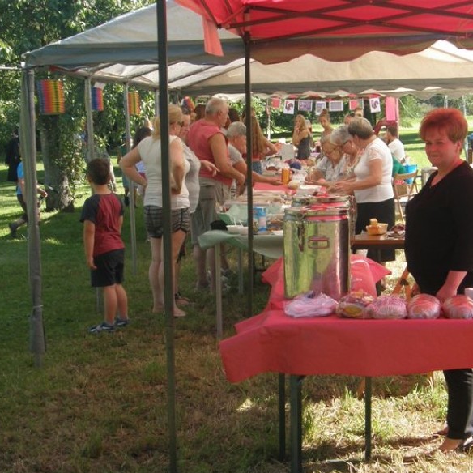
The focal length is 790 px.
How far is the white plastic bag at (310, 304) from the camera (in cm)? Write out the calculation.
Opposite edges: (283, 306), (337, 304)
Actual span ≈ 21.4 cm
Span in the image = √((337 − 283)² + (306 − 304)²) = 54 px
Depth = focal length × actual span / span in the image = 790 × 21.4 / 54 = 313.1 cm
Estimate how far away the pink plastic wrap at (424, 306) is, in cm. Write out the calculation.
Opposite edges: (406, 307), (440, 307)
Actual span ≈ 13.3 cm
Span in the image = 440 − 406 = 34 px
Depth = focal length × actual span / span in the image = 790 × 13.3 / 34 = 309.0 cm
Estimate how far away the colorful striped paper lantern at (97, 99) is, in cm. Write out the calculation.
Opposite edges: (97, 86), (97, 111)
Actual span ≈ 26.6 cm
Span in the image = 111 − 86 = 25 px
Depth = focal length × actual span / span in the image = 790 × 26.6 / 25 = 840.6 cm
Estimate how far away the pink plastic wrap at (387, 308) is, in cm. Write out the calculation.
Opposite edges: (368, 307), (406, 307)
Actual span ≈ 14.8 cm
Span in the image = 406 − 368 = 38 px
Depth = focal length × actual span / span in the image = 790 × 14.8 / 38 = 307.7 cm
